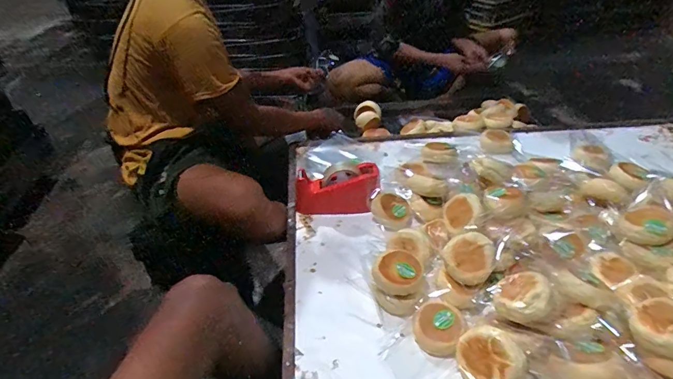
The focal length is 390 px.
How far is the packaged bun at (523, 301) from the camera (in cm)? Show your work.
Edge pixels: (492, 301), (553, 301)
Real size ≈ 10.2 cm
Size in pixels = 553 − 492 = 61 px
Depth = focal length × real size ÷ size in pixels = 390 × 10.2 ÷ 61 = 65.2 cm
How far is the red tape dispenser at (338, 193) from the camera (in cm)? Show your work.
Edge pixels: (295, 191), (379, 186)
Real size ≈ 20.4 cm
Size in pixels = √((379 − 295)² + (191 − 186)²) = 84 px
Depth = focal length × real size ÷ size in pixels = 390 × 20.4 ÷ 84 = 94.7 cm
